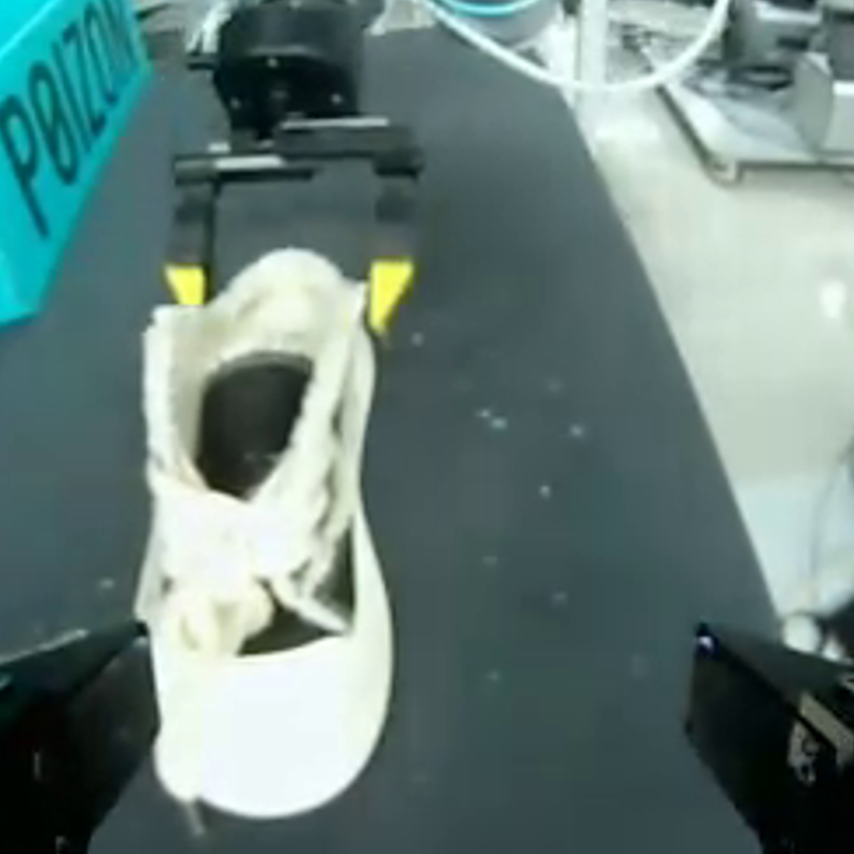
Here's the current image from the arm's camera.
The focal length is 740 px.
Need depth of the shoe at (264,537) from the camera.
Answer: 233 millimeters.
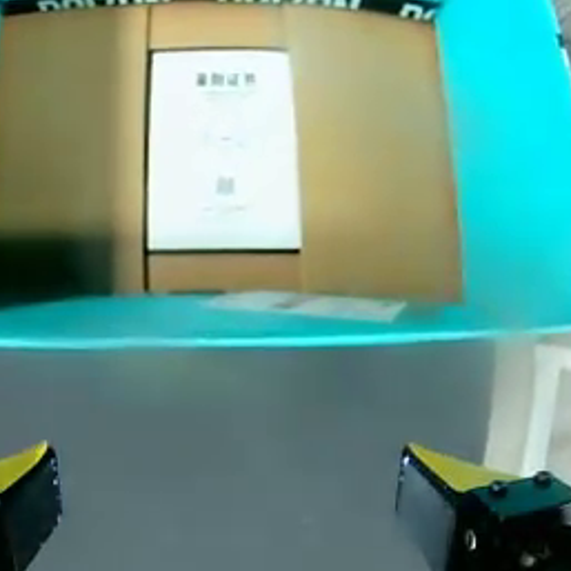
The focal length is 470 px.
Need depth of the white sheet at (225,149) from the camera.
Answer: 348 millimeters.
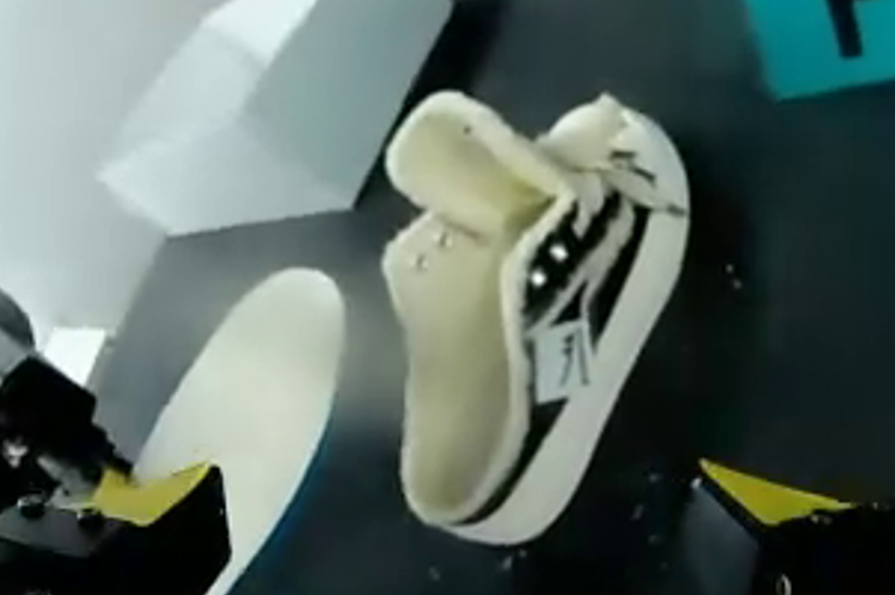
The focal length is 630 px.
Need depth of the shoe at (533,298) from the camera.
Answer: 272 millimeters.
